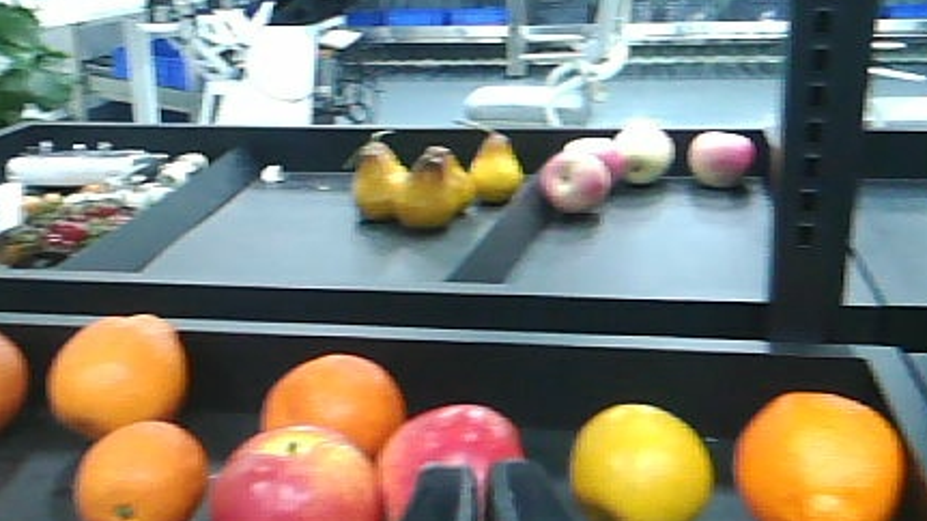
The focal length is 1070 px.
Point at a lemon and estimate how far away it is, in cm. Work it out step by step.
Position in the image: (642, 472)
Edges: (587, 515), (689, 428)
Size in pixels = √((689 − 587)² + (515 − 428)²) = 134 px
Physical size ≈ 7.9 cm
Distance = focal length × physical size ÷ size in pixels = 1070 × 7.9 ÷ 134 = 63.1 cm
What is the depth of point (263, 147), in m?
1.59
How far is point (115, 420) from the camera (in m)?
0.74
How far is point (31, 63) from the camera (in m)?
2.41
